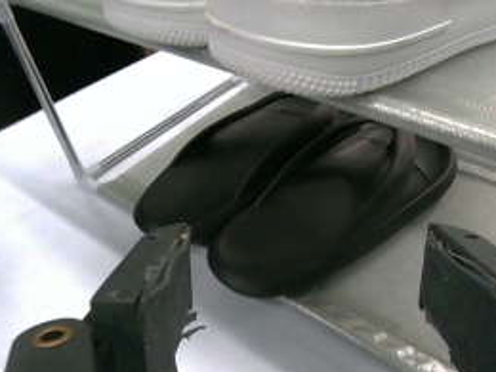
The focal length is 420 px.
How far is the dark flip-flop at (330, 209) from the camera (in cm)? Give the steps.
Actual size ≈ 10.2 cm
Opposite edges: (292, 161), (364, 252)
Size in pixels = √((364 − 292)² + (252 − 161)²) = 116 px
Distance from the camera = focal length × actual size / size in pixels = 420 × 10.2 / 116 = 36.9 cm
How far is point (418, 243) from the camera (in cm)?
35.3
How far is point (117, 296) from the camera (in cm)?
7.1
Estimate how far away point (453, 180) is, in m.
0.390
